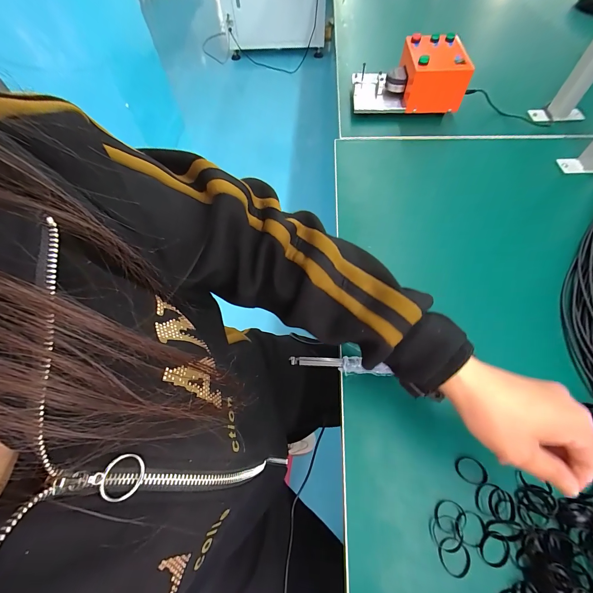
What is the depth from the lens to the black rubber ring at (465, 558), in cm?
25.8
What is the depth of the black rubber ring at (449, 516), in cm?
27.4
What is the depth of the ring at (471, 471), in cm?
29.2
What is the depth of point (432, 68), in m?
0.554
